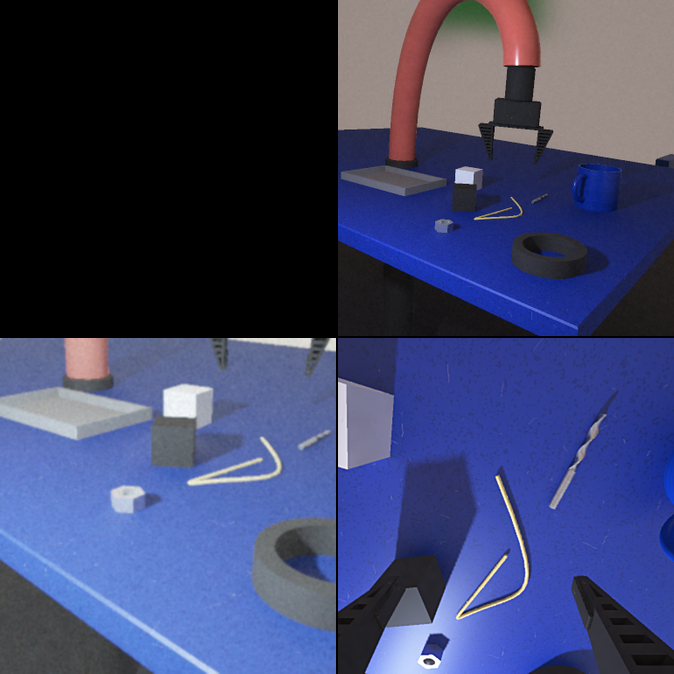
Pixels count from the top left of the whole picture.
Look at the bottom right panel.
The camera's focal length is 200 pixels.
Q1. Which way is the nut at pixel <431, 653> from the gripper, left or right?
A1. left

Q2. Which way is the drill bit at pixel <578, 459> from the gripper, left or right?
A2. right

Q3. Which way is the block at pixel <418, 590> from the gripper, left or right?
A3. left

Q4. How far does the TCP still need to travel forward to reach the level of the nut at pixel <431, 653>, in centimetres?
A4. 6.4

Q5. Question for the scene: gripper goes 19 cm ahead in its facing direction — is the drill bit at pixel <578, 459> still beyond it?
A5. No

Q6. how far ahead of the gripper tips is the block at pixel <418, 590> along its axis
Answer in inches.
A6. 1.6

